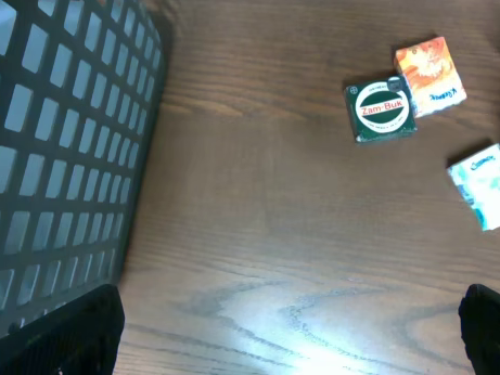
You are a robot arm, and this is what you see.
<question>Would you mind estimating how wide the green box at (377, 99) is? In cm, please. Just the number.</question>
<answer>6.6</answer>
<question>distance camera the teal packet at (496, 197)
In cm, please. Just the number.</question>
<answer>35.7</answer>
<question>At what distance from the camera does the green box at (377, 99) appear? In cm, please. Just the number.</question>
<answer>37.3</answer>
